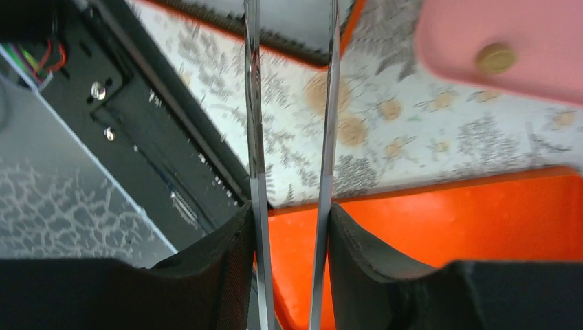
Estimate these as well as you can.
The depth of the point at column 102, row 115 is 32 centimetres.
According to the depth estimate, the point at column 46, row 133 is 35 centimetres from the camera.
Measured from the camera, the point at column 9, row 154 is 37 centimetres away.
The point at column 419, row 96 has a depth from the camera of 25 centimetres.
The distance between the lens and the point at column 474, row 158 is 26 centimetres.
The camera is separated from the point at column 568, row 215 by 27 centimetres.
